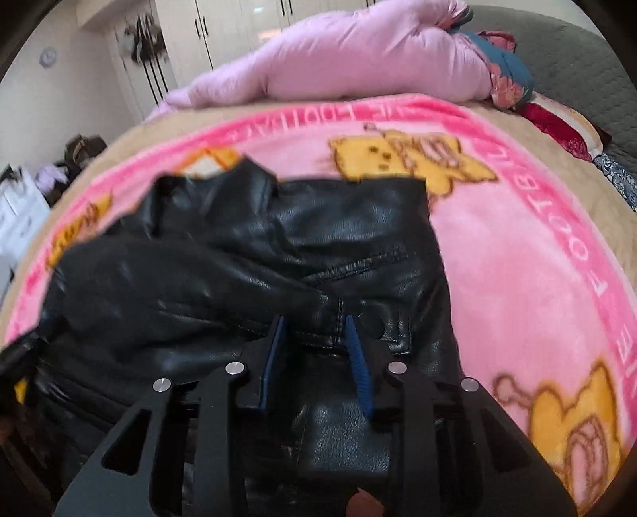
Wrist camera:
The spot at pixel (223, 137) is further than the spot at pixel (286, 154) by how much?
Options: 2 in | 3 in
3 in
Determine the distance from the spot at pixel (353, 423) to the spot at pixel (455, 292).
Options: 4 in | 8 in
4 in
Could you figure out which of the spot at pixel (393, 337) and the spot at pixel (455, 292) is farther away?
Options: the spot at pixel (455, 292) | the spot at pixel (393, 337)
the spot at pixel (455, 292)
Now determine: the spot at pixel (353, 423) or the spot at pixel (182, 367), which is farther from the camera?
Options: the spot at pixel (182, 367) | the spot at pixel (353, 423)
the spot at pixel (182, 367)
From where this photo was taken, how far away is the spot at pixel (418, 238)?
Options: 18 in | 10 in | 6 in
6 in
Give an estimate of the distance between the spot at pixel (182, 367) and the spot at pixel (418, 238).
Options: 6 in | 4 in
6 in
